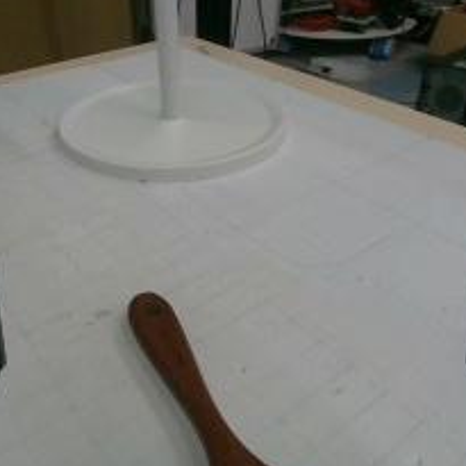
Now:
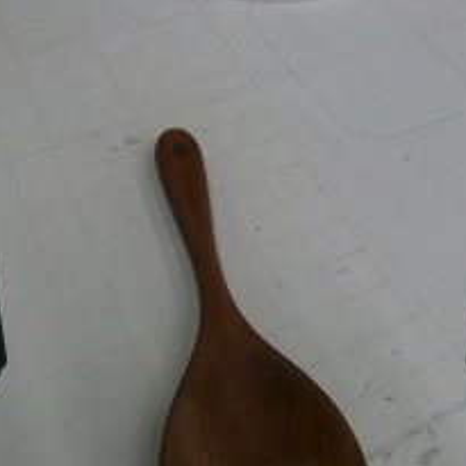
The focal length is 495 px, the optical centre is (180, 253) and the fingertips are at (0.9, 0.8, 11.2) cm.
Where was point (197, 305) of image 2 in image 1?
[205, 457]
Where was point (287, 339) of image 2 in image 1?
out of view
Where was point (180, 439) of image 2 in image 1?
out of view
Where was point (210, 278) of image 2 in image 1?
[211, 424]
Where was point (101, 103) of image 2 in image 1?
[67, 286]
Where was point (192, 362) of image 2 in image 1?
out of view
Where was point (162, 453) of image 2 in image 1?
out of view
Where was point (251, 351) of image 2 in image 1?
out of view
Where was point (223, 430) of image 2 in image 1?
out of view
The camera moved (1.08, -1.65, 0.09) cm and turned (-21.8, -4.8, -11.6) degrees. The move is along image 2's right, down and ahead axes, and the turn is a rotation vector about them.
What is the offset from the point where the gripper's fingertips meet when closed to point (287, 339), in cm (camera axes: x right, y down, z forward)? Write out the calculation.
In image 1: out of view, so can't triangulate
Depth by eye: about 20.9 cm
Right of the camera = (x - centre x) * depth / focal length = (287 - 180) * 20.9 / 495 = 4.5 cm
Down from the camera = (y - centre y) * depth / focal length = (339 - 253) * 20.9 / 495 = 3.6 cm
Offset = (right, down, depth) - fingertips = (4.5, 3.6, 20.9) - (0.9, 0.8, 11.2) = (3.6, 2.8, 9.7) cm
Between the fingers? no
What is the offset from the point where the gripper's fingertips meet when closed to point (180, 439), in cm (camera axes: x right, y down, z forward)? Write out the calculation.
In image 1: out of view, so can't triangulate
Depth by eye: about 17.4 cm
Right of the camera = (x - centre x) * depth / focal length = (180 - 180) * 17.4 / 495 = 0.0 cm
Down from the camera = (y - centre y) * depth / focal length = (439 - 253) * 17.4 / 495 = 6.5 cm
Offset = (right, down, depth) - fingertips = (0.0, 6.5, 17.4) - (0.9, 0.8, 11.2) = (-0.9, 5.7, 6.2) cm
Between the fingers? no
